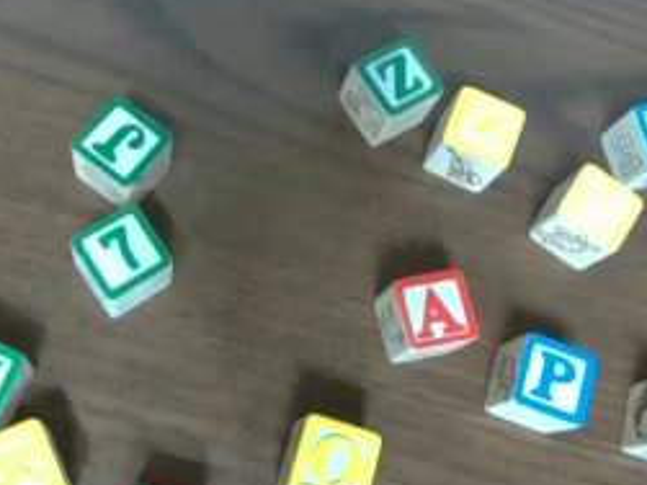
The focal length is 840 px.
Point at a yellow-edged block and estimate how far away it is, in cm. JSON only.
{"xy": [331, 460], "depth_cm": 31.0}
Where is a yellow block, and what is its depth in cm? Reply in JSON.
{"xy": [11, 463], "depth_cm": 29.6}
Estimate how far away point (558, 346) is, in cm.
33.3
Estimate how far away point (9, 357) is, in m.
0.306
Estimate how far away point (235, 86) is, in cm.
38.2
